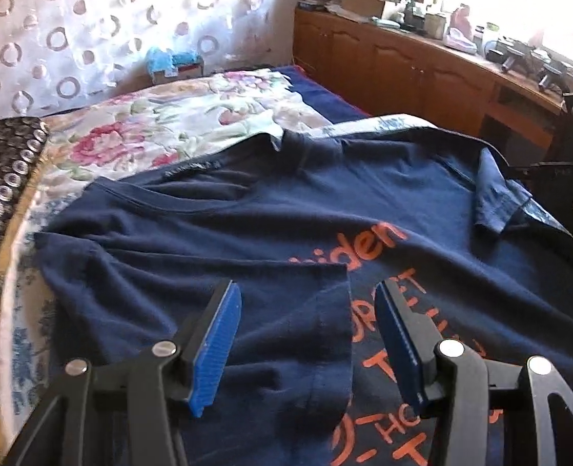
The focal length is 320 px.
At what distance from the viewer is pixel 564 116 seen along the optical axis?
19.86 inches

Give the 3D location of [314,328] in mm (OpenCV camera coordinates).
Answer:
(17, 58, 186)

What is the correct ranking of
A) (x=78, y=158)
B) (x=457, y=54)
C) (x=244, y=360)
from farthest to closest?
(x=457, y=54) → (x=78, y=158) → (x=244, y=360)

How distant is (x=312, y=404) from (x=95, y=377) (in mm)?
119

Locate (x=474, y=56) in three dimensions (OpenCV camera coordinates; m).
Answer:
(0.861, -0.799, 1.090)

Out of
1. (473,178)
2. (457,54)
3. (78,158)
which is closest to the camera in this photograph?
(473,178)

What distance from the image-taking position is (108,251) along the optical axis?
226mm

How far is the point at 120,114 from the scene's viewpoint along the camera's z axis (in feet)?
3.263

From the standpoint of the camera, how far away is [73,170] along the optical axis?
75.7cm

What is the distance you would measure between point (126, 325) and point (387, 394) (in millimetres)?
164

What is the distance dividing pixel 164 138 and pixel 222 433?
0.911m

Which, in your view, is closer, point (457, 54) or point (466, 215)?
point (466, 215)

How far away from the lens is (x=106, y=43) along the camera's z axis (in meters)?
1.371

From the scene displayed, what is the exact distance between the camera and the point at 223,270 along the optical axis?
0.736 ft

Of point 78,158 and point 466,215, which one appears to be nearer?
point 466,215

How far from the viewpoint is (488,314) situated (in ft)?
0.656

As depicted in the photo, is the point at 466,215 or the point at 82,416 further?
the point at 466,215

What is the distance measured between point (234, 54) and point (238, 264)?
2026 millimetres

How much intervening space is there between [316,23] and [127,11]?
47.47 inches

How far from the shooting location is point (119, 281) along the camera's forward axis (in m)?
0.195

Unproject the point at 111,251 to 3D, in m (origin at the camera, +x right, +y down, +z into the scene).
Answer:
(-0.141, 0.017, 0.227)

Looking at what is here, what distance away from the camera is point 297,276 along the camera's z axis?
0.221m

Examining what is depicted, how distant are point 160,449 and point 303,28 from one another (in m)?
2.306
